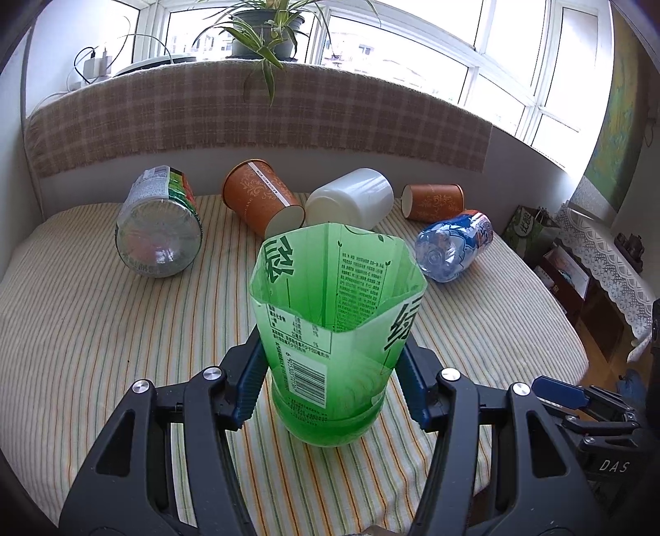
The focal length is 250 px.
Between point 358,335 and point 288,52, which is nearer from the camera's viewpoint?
point 358,335

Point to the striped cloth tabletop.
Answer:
(83, 322)

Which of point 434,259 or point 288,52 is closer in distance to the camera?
point 434,259

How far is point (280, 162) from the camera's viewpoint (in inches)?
14.43

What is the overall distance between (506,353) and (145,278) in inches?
14.57

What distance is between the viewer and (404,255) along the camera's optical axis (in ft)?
0.32

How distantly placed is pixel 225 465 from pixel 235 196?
0.25 m

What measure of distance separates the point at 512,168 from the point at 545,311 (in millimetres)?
429

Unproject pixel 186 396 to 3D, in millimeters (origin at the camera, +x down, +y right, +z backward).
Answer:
(43, -46, -63)

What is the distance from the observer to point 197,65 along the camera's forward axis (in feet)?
0.75

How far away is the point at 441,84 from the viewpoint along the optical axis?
1033 mm

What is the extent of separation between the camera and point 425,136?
40.0cm

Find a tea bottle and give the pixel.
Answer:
[336, 330]

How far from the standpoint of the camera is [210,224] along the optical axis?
27.3 centimetres

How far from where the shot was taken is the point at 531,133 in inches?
50.04

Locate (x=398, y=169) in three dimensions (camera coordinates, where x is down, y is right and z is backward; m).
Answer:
(-0.169, 0.124, -0.435)

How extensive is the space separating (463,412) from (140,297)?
243mm

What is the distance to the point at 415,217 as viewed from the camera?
0.35 m

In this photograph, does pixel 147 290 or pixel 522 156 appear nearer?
pixel 147 290
